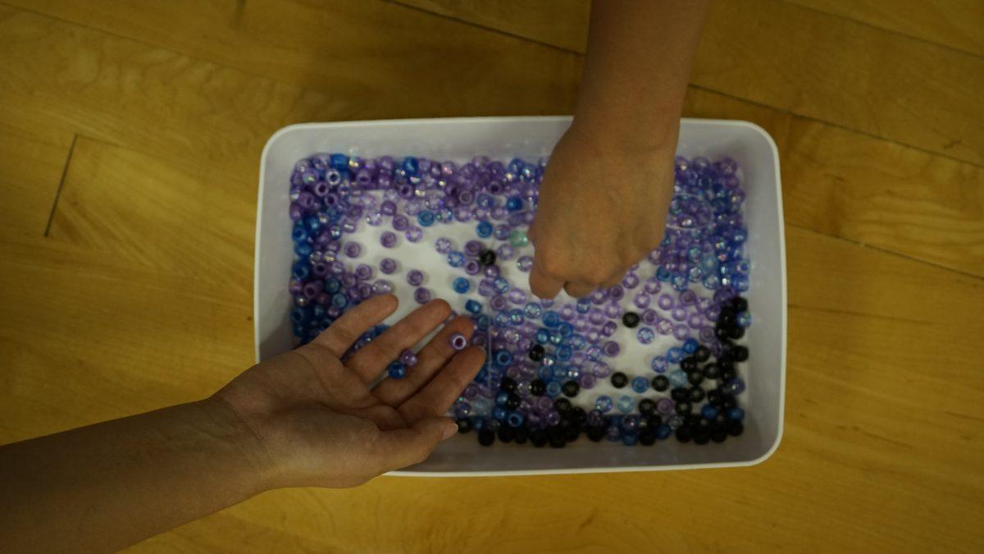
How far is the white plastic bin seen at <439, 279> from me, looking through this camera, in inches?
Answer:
approx. 24.9 inches
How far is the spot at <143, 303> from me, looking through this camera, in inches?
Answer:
approx. 25.3 inches
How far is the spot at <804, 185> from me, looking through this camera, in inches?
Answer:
approx. 25.8 inches
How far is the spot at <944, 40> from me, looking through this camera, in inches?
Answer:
approx. 26.4 inches
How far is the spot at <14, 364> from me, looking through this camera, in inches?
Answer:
approx. 25.1 inches
